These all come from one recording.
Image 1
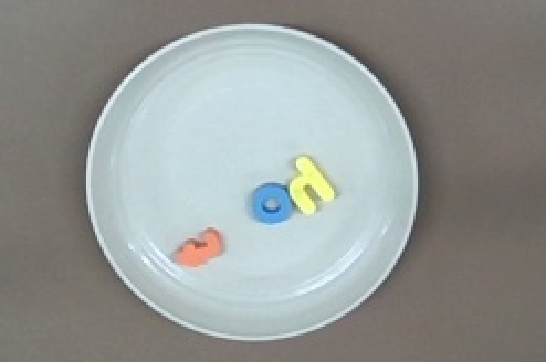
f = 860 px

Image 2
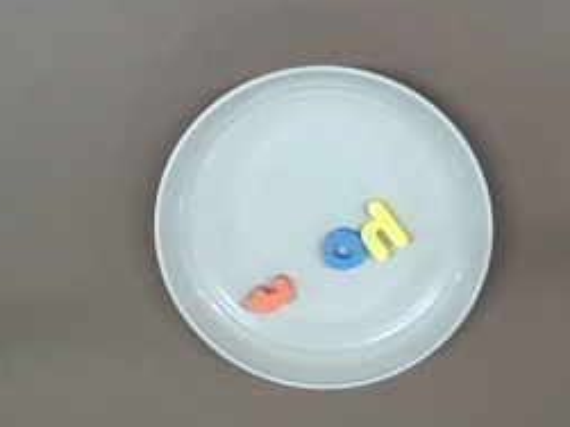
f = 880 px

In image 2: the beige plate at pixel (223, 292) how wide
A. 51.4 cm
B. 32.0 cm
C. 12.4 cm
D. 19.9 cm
D.
